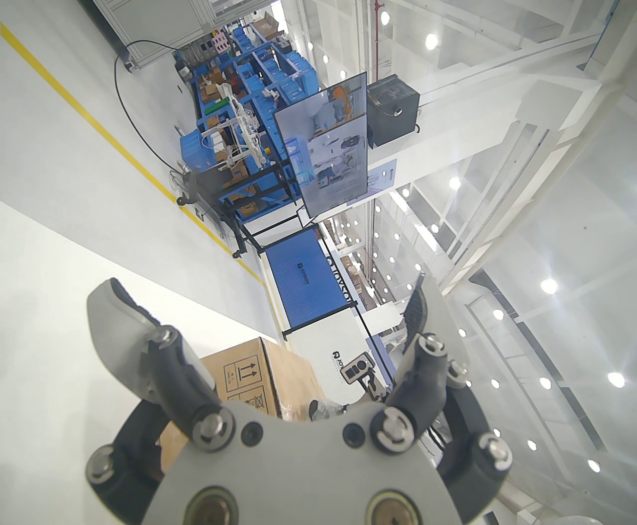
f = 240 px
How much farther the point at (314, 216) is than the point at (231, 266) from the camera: 0.45 m.
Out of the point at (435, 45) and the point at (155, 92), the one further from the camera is the point at (435, 45).
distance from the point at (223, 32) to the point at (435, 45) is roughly 3.56 m
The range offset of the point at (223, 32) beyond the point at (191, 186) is 1.68 m.
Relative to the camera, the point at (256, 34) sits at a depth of 4.38 m.
